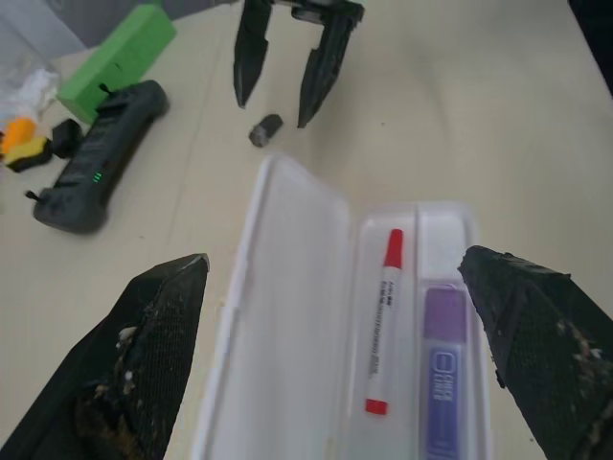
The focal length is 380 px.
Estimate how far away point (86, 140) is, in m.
0.527
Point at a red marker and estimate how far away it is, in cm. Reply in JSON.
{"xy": [381, 356], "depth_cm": 25.5}
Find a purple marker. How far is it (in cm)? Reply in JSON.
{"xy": [445, 301], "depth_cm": 26.0}
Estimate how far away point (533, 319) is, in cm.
7.2
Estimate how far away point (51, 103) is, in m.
0.687
